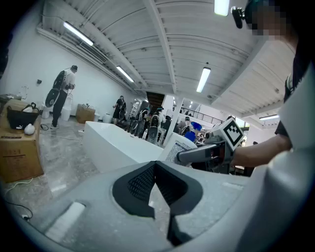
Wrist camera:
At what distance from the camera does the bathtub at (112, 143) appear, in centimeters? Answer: Estimated at 84.6 centimeters.
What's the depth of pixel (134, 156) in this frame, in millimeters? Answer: It's roughly 743 millimeters from the lens.
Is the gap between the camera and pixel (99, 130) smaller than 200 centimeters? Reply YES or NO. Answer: YES
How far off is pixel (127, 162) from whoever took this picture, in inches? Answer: It's roughly 28.2 inches from the lens.
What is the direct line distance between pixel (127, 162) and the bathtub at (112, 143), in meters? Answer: About 0.317 meters apart.
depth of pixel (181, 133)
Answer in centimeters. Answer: Maybe 279.4 centimeters.
